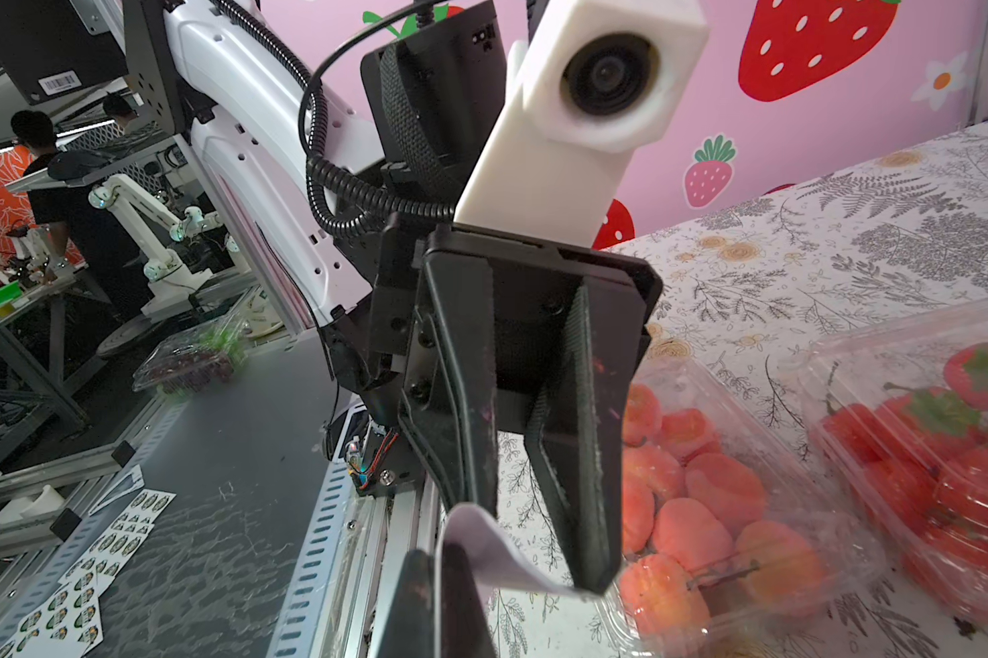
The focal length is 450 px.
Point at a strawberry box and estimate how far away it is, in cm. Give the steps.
Pixel: (942, 401)
Opposite edges: (934, 311), (934, 597)
Size in pixels = 597 - 311 = 286 px
Actual size ≈ 15.3 cm
Distance = focal length * actual size / size in pixels = 450 * 15.3 / 286 = 24.1 cm
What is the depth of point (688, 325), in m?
0.468
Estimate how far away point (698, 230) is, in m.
0.600
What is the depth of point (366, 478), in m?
0.444
